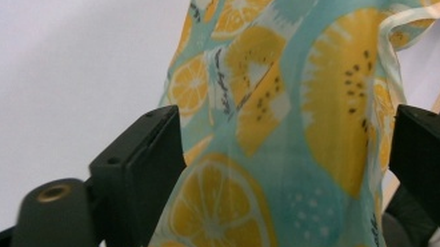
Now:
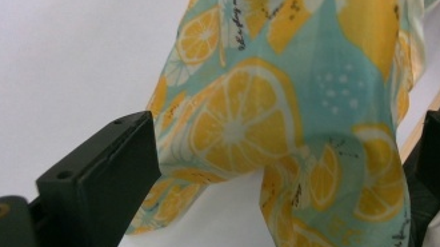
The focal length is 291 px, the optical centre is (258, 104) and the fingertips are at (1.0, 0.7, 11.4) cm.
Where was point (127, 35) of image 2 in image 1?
[116, 71]
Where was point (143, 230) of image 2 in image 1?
out of view
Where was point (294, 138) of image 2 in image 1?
out of view
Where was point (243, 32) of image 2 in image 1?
[228, 96]
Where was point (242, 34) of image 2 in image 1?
[227, 97]
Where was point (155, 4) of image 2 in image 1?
[144, 38]
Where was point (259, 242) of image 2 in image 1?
out of view
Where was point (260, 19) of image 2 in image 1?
[242, 87]
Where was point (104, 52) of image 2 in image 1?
[93, 91]
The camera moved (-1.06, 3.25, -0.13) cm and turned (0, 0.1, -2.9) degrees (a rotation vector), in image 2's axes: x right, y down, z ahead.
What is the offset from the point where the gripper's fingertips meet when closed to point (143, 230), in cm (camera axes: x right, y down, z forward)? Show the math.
Match in image 1: out of view, so can't triangulate
Depth by eye ≈ 26.1 cm
Right of the camera ≈ -10.5 cm
Down from the camera ≈ 11.4 cm
Offset = (right, down, depth) - fingertips = (-10.5, 11.4, 26.1) - (1.0, 0.7, 11.4) = (-11.5, 10.7, 14.7) cm
Between the fingers? no
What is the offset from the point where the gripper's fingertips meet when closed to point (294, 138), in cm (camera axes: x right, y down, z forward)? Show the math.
Match in image 1: out of view, so can't triangulate
Depth by eye ≈ 7.2 cm
Right of the camera = (x - centre x) × depth / focal length = (294 - 258) × 7.2 / 291 = 0.9 cm
Down from the camera = (y - centre y) × depth / focal length = (138 - 104) × 7.2 / 291 = 0.8 cm
Offset = (right, down, depth) - fingertips = (0.9, 0.8, 7.2) - (1.0, 0.7, 11.4) = (-0.1, 0.1, -4.2) cm
Between the fingers? maybe
